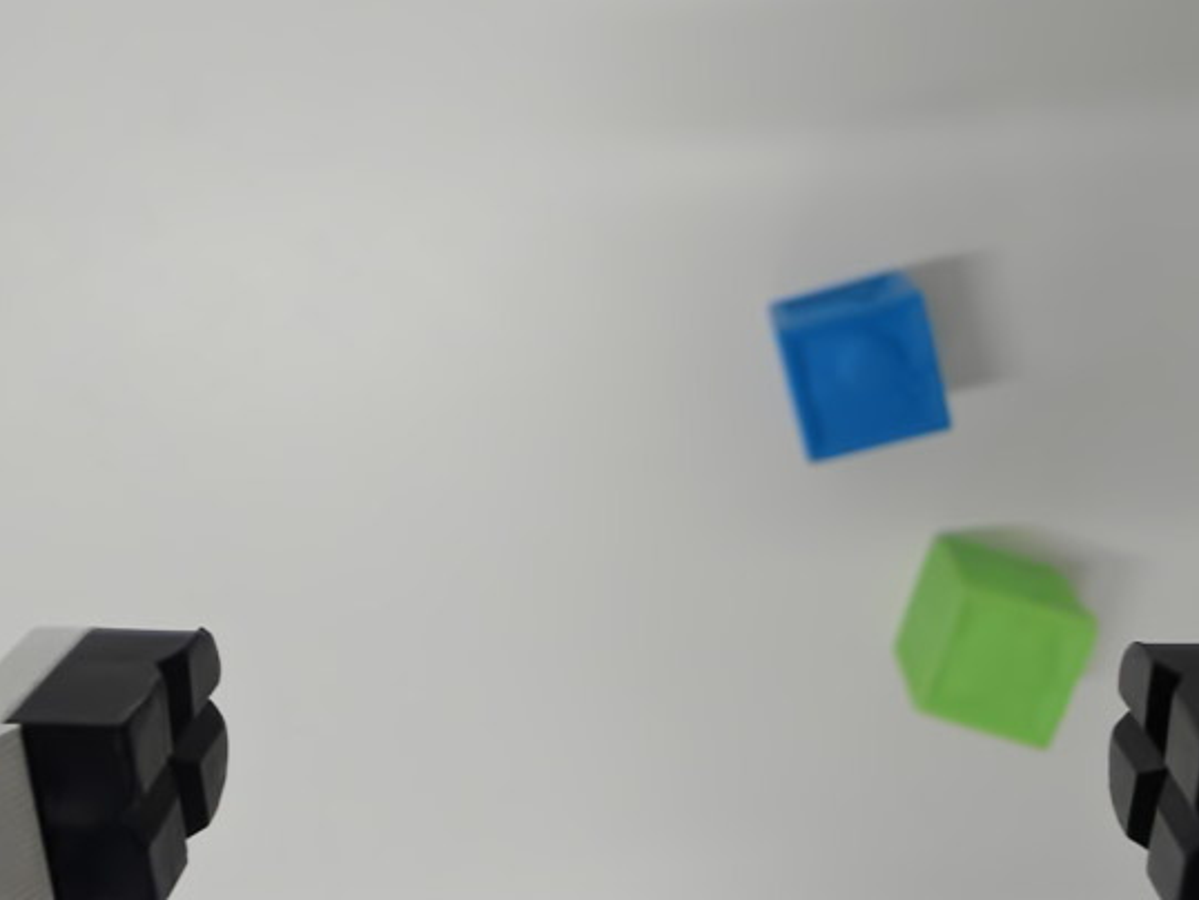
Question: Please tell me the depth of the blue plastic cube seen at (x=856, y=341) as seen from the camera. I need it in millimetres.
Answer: 410 millimetres

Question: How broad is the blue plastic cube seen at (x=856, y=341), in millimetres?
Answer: 55 millimetres

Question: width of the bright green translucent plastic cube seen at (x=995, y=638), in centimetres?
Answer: 6.9 centimetres

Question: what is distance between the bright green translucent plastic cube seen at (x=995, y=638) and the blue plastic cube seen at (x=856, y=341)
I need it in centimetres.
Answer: 12.7 centimetres

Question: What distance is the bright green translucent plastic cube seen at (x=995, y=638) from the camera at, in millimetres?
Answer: 431 millimetres

